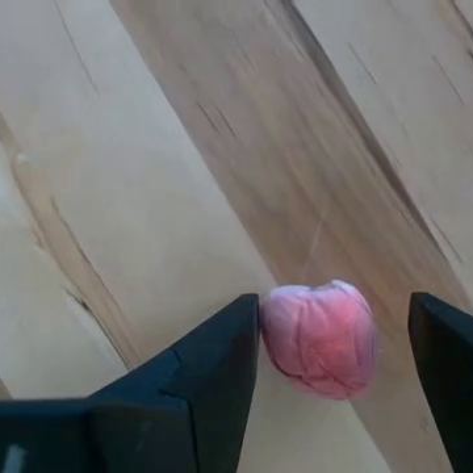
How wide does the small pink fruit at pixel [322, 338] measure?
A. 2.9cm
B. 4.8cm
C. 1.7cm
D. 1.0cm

A. 2.9cm

